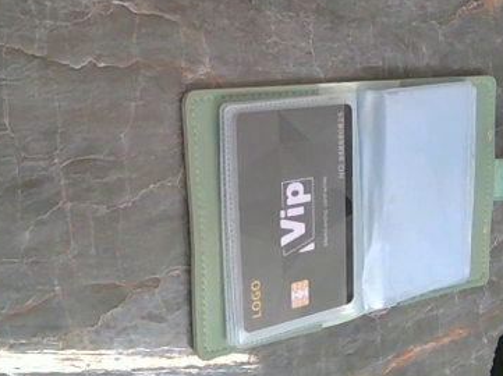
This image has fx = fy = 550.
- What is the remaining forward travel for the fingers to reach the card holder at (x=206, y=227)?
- approximately 4.1 inches
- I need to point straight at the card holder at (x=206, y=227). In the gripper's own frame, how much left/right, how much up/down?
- 0.3 inches to the left / 1.9 inches down
